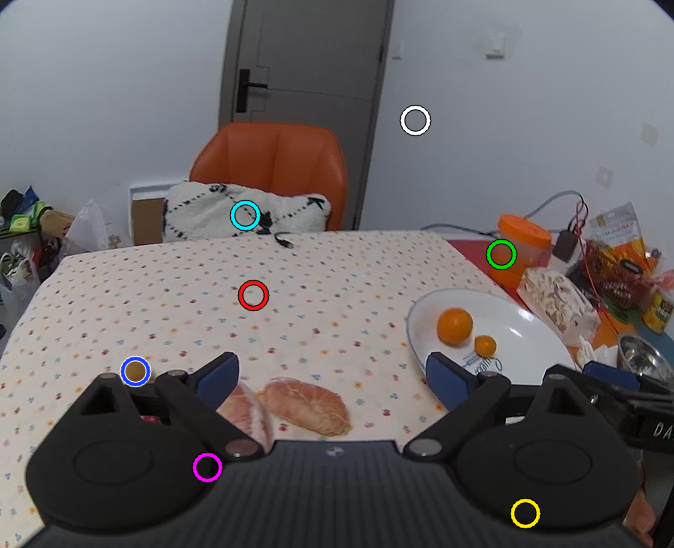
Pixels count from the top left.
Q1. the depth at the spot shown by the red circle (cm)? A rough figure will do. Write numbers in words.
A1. Thirty-seven centimetres

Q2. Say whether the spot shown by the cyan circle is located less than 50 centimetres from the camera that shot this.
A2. Nope

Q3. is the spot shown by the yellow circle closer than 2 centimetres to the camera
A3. Nope

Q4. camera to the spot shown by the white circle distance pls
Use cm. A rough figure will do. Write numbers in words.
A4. One hundred thirty-two centimetres

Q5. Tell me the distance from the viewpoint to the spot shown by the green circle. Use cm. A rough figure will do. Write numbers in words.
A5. Forty-eight centimetres

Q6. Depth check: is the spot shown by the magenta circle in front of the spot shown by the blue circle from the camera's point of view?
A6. Yep

